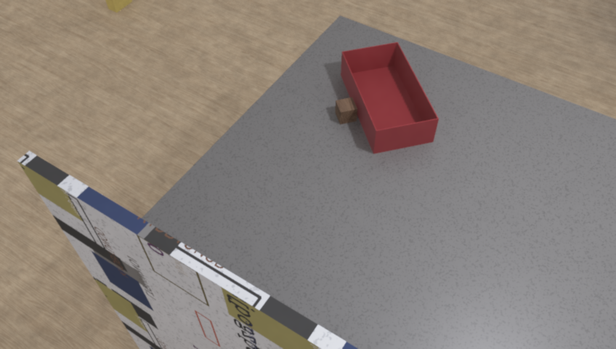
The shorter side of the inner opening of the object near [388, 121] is 119mm.
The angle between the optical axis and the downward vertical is 38 degrees.
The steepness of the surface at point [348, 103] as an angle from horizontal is 0 degrees.
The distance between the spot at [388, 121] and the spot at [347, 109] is 90mm.
